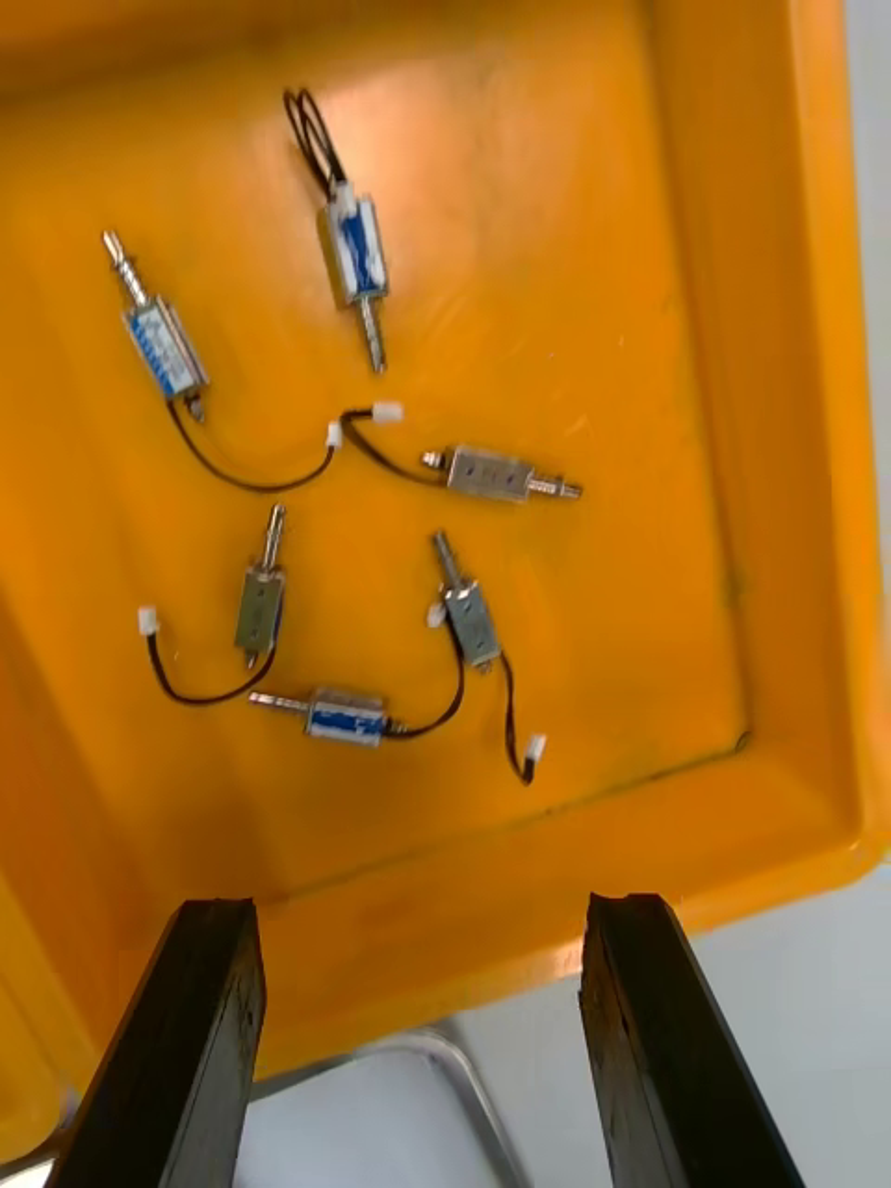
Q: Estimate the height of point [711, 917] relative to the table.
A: Approx. 6.7 cm.
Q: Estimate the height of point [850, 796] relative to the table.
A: Approx. 5.7 cm.
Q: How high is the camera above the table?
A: Approx. 26.6 cm.
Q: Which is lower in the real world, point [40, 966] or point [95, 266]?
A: Point [95, 266].
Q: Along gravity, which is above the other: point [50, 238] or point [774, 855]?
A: Point [774, 855].
